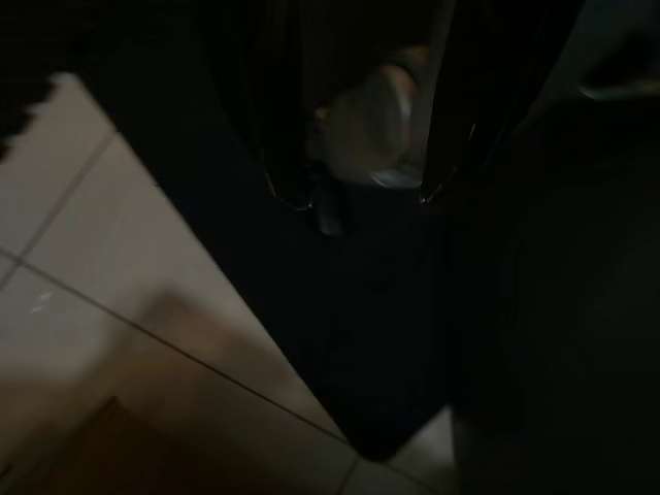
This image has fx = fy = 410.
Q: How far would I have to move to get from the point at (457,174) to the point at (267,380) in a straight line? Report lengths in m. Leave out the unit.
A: 0.658
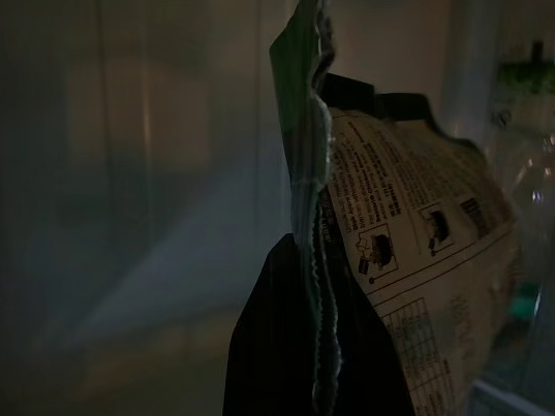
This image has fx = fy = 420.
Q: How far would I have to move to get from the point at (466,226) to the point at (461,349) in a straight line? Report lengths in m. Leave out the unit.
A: 0.039
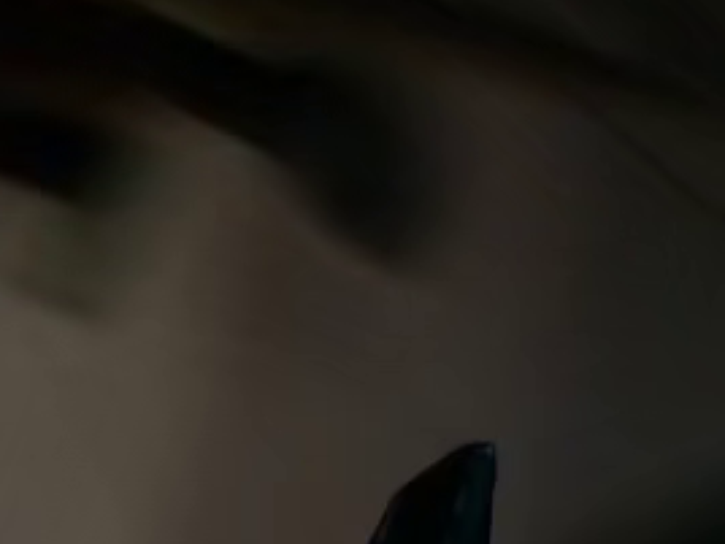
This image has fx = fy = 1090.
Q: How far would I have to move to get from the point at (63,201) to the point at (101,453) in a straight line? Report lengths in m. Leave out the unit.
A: 0.204
